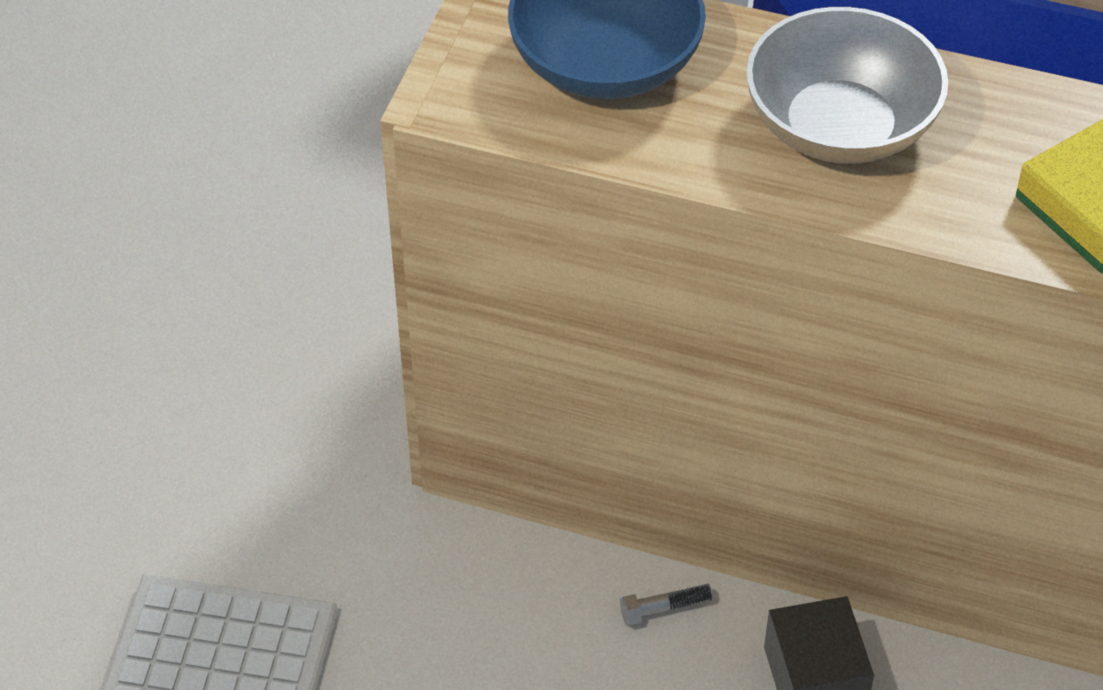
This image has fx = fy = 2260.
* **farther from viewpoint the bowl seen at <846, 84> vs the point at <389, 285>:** the point at <389, 285>
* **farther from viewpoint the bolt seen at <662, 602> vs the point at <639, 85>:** the bolt seen at <662, 602>
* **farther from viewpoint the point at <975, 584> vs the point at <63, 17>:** the point at <63, 17>
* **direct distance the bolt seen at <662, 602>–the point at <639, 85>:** 1.2 ft
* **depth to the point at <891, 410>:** 4.3 ft
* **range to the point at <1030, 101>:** 4.2 ft
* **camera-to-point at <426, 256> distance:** 4.4 ft
